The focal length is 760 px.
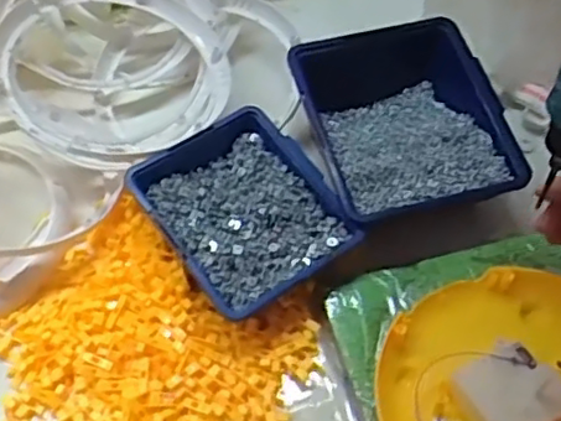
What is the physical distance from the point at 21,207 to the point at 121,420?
0.668 feet

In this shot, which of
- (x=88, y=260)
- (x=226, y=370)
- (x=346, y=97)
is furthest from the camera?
(x=346, y=97)

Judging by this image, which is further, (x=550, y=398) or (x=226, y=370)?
(x=226, y=370)

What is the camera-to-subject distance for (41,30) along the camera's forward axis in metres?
0.648

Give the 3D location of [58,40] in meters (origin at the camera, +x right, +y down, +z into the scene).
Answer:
(-0.195, -0.150, 0.662)

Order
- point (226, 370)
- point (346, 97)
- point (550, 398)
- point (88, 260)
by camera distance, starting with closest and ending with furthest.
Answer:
point (550, 398)
point (226, 370)
point (88, 260)
point (346, 97)

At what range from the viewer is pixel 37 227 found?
22.81 inches

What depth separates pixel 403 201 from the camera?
21.59 inches

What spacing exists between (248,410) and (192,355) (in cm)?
5.3

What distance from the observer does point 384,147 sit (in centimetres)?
57.8

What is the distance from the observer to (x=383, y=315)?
531 millimetres

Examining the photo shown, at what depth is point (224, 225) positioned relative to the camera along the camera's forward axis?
1.802 feet

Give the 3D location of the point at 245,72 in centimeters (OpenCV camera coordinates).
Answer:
(-3.2, -12.8, 70.4)

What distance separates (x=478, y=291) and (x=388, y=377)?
8.9 cm

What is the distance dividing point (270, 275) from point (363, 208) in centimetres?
8.4

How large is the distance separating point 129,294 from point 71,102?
211 millimetres

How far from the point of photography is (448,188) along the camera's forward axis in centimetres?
55.5

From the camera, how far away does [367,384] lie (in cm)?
49.9

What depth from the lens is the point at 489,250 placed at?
0.561m

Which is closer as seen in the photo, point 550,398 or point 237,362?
point 550,398

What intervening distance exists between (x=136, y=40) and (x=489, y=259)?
365 millimetres

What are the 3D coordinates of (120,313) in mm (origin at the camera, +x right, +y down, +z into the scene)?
(-111, 72, 524)

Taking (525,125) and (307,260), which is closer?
(307,260)
